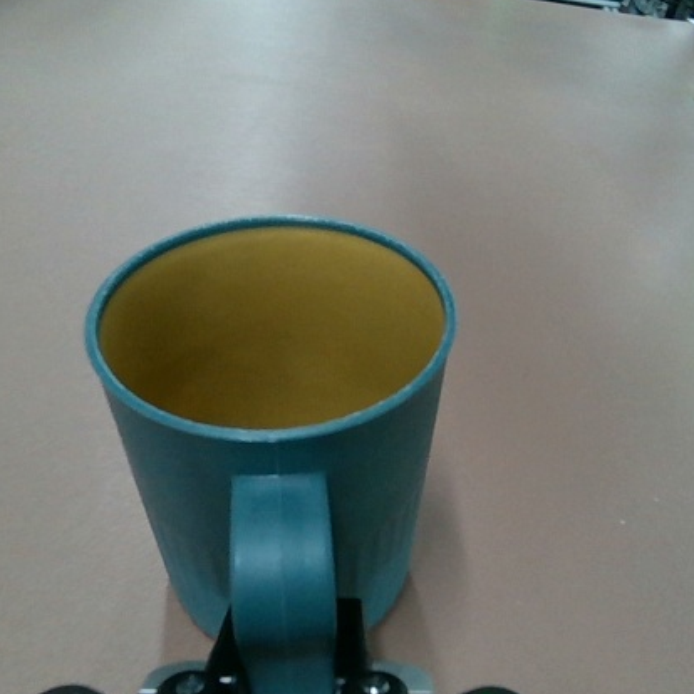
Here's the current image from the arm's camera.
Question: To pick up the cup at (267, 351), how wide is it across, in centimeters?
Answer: Maybe 6.8 cm.

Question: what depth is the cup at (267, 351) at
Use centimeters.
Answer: Approximately 18.4 cm.

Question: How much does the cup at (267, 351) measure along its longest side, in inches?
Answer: Around 4.4 in long.

